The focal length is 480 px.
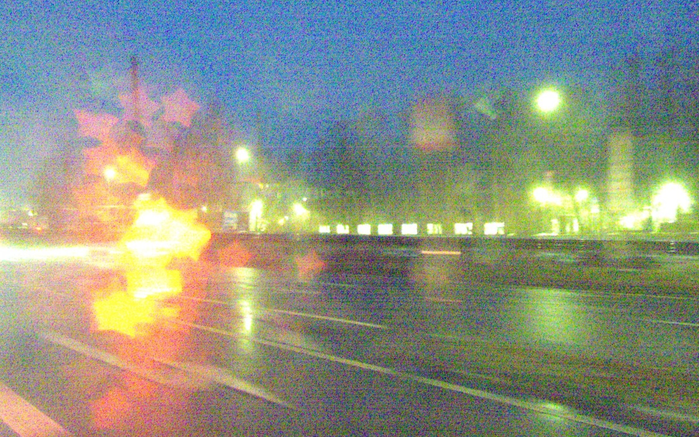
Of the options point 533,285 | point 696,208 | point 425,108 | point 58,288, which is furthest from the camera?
point 696,208

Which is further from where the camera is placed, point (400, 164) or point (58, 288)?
point (400, 164)

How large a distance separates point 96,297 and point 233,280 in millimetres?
4083

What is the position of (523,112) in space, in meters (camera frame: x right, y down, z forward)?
(17.43, -10.38, 48.75)

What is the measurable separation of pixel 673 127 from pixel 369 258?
42.8 metres

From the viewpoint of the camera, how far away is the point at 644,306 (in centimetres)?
1065

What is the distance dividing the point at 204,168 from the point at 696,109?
61862mm

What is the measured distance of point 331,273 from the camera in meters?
15.3

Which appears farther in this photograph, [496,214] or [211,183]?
[211,183]

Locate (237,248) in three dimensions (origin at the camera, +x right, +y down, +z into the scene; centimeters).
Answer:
(-521, 138, 2209)

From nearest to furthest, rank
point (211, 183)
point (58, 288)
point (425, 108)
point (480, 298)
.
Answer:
1. point (425, 108)
2. point (480, 298)
3. point (58, 288)
4. point (211, 183)

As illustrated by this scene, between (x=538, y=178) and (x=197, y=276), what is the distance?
39.0m

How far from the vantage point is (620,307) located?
1220 cm

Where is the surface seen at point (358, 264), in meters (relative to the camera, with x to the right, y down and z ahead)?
(0.27, 1.45, 15.61)

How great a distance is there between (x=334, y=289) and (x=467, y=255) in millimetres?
6068

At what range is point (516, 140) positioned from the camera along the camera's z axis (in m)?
45.3

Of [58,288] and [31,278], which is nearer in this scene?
[58,288]

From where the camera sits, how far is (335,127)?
57561 millimetres

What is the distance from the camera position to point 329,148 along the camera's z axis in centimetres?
5631

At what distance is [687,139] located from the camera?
152ft

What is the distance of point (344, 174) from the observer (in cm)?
5843

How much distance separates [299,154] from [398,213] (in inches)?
761

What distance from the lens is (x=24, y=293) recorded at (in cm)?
1147
